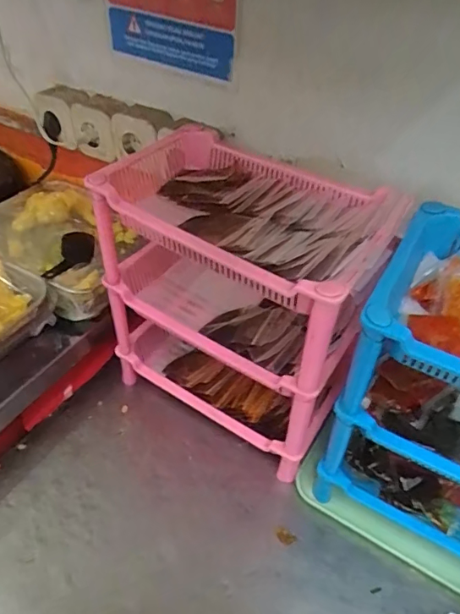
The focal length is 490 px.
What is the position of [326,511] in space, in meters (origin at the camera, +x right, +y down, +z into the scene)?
(0.124, 0.261, 0.629)

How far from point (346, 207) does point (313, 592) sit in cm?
43.9

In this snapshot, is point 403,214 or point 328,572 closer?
point 403,214

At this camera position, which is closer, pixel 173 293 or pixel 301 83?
pixel 301 83

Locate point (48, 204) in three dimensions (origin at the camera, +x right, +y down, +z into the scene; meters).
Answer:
(-0.329, -0.186, 0.893)

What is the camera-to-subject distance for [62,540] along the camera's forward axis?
58.5 cm

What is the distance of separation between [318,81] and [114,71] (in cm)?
34.3

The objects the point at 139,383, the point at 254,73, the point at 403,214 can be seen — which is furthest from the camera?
the point at 139,383

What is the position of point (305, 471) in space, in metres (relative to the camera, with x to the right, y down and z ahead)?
(0.099, 0.216, 0.646)

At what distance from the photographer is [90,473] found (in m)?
0.661

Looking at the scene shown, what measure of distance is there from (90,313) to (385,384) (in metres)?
0.416

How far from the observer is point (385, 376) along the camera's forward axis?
0.572 m

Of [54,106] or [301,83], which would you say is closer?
[301,83]

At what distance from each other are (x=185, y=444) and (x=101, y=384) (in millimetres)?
166

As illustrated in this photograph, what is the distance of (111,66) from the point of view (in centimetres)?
74.3

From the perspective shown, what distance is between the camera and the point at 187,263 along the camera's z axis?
707 mm

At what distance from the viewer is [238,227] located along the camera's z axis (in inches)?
20.52

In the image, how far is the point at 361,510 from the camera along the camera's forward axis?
0.618 m

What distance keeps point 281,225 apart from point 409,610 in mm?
451

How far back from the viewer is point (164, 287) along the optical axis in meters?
0.691

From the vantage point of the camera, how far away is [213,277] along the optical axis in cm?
69.3

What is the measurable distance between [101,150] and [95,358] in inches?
12.70

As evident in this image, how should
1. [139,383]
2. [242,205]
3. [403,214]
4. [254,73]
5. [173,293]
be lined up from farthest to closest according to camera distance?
[139,383] → [173,293] → [254,73] → [242,205] → [403,214]
